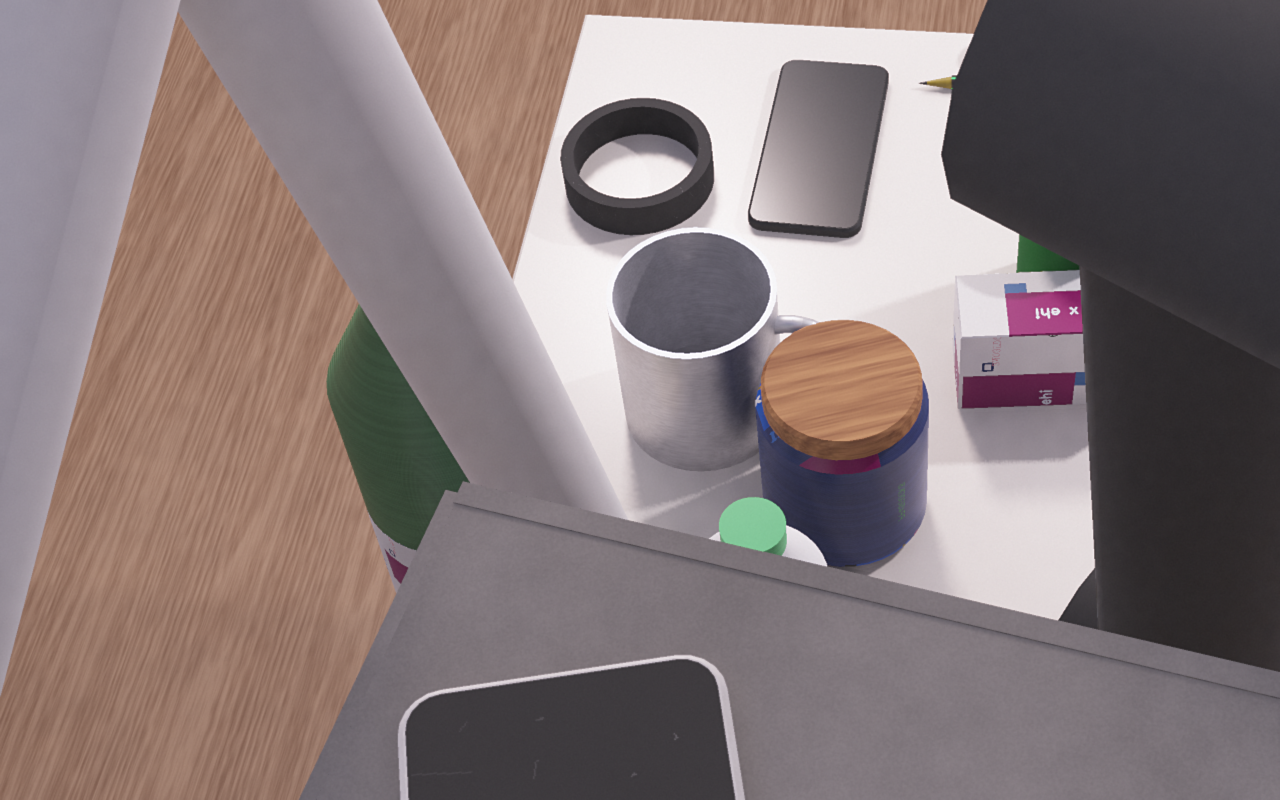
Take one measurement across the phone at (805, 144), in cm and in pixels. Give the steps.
Actual size ≈ 6.8 cm
Opposite edges: (765, 137), (874, 158)
Size in pixels = √((874 − 765)² + (158 − 137)²) = 111 px
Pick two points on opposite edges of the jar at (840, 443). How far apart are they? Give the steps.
Actual size ≈ 8.3 cm
Opposite edges: (758, 443), (927, 443)
Size in pixels = 927 − 758 = 169 px
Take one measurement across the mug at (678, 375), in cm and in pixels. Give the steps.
Actual size ≈ 12.9 cm
Opposite edges: (644, 451), (741, 238)
Size in pixels = √((741 − 644)² + (451 − 238)²) = 234 px
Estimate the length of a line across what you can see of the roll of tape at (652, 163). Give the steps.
Actual size ≈ 9.0 cm
Opposite edges: (563, 178), (712, 154)
Size in pixels = √((712 − 563)² + (178 − 154)²) = 151 px
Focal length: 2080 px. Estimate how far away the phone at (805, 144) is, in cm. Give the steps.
Distance from the camera = focal length × actual size ÷ size in pixels = 2080 × 6.8 ÷ 111 = 127.4 cm
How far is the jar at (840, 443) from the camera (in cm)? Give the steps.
Distance from the camera = focal length × actual size ÷ size in pixels = 2080 × 8.3 ÷ 169 = 102.2 cm
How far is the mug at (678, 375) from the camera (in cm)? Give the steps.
Distance from the camera = focal length × actual size ÷ size in pixels = 2080 × 12.9 ÷ 234 = 114.7 cm
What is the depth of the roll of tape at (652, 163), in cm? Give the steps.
Distance from the camera = focal length × actual size ÷ size in pixels = 2080 × 9.0 ÷ 151 = 124.0 cm
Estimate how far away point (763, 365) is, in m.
1.09
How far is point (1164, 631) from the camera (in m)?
0.73
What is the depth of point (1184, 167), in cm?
49.2
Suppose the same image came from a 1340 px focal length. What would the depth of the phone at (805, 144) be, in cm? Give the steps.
Distance from the camera = focal length × actual size ÷ size in pixels = 1340 × 6.8 ÷ 111 = 82.1 cm
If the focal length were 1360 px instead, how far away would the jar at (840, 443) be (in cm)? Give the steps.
Distance from the camera = focal length × actual size ÷ size in pixels = 1360 × 8.3 ÷ 169 = 66.8 cm
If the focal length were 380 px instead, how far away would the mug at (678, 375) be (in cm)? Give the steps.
Distance from the camera = focal length × actual size ÷ size in pixels = 380 × 12.9 ÷ 234 = 20.9 cm
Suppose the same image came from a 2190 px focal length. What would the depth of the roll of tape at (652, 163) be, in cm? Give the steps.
Distance from the camera = focal length × actual size ÷ size in pixels = 2190 × 9.0 ÷ 151 = 130.5 cm
